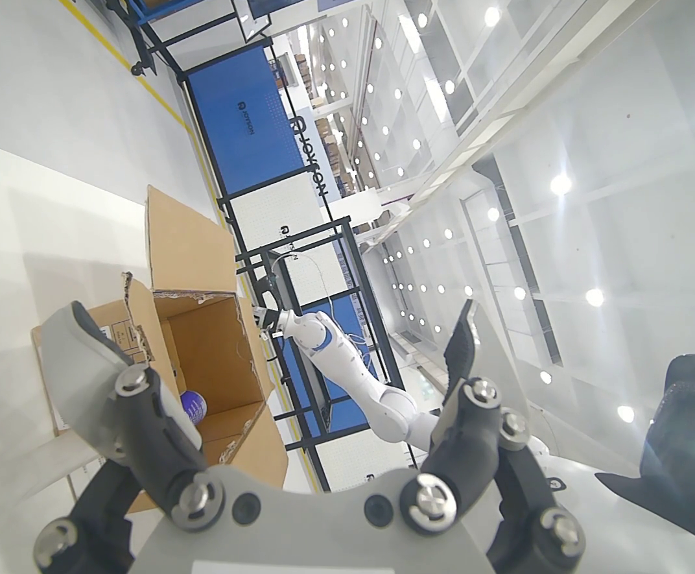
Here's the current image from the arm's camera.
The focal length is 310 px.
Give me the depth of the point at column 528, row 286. 5184mm.
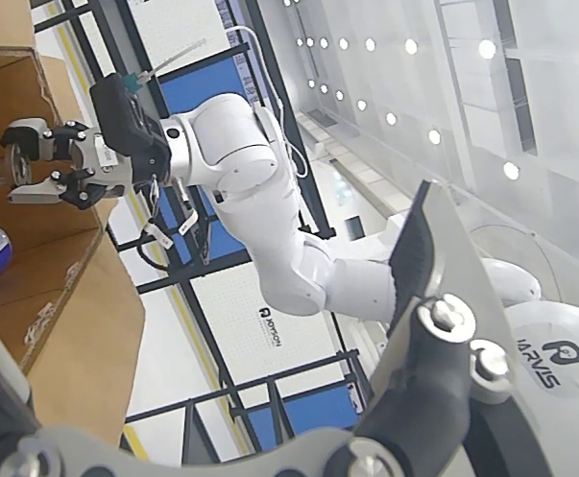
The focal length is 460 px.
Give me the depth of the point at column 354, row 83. 6743mm.
